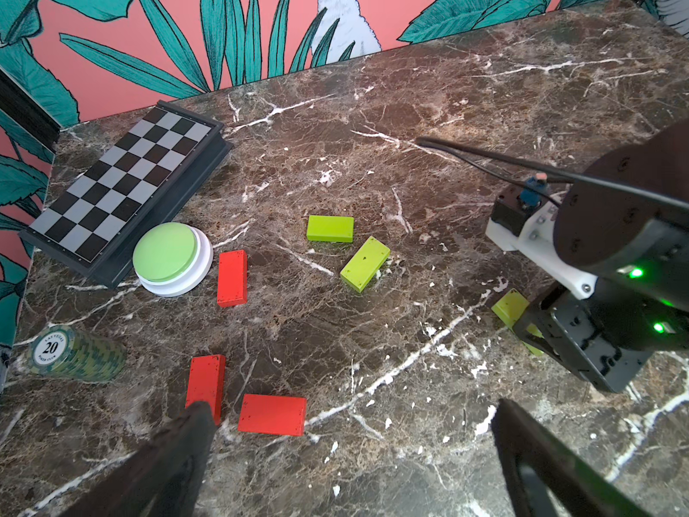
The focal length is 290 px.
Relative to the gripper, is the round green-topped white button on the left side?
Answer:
yes
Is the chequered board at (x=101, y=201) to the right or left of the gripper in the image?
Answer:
left
